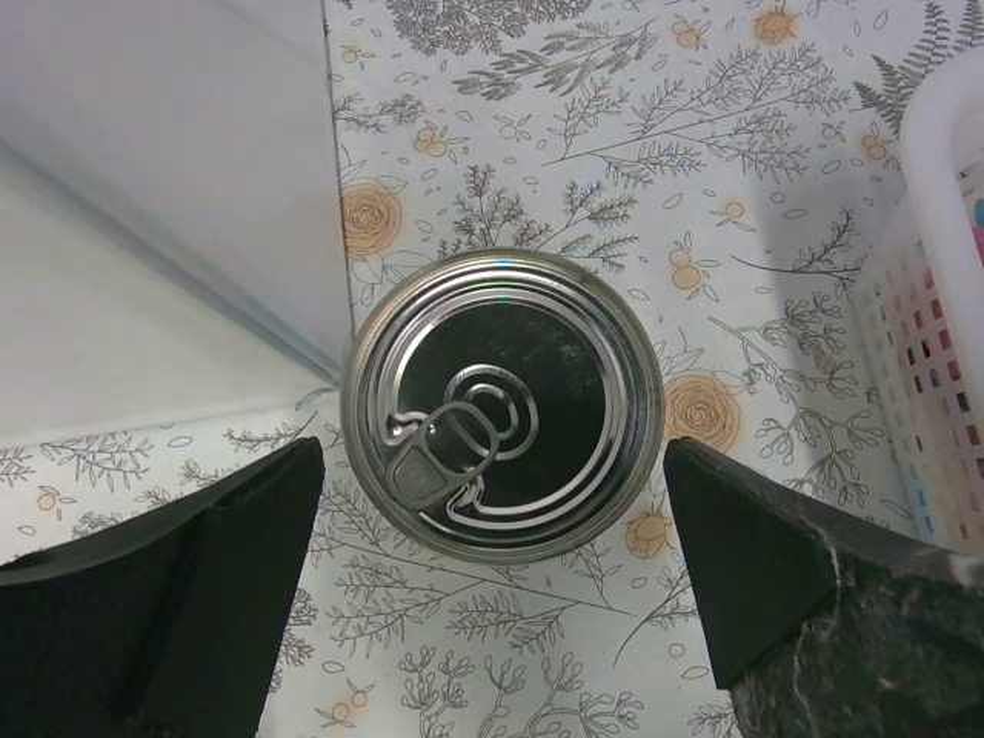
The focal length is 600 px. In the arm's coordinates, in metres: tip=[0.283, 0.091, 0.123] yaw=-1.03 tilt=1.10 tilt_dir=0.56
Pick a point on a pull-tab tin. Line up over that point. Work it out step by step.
Pull-tab tin: at (503, 391)
Spot straight below the gripper: (496, 454)
Gap right in the image ~ 0.003 m
Gap up in the image ~ 0.016 m
Image right, in the arm's axes = (cos(yaw), sin(yaw)) = (cos(-1.03), sin(-1.03)) = (0.515, -0.857)
Image up, in the arm's axes = (-sin(yaw), cos(yaw)) = (0.857, 0.515)
Move = gap right * image right + gap up * image up = 0.003 * (0.515, -0.857) + 0.016 * (0.857, 0.515) = (0.015, 0.006) m
New position = tip + move = (0.283, 0.091) + (0.015, 0.006) = (0.298, 0.097) m
Distance to move = sqrt(0.015**2 + 0.006**2) = 0.016 m
Lined up before the move (within 0.02 m)? 0.016 < 0.02, so yes
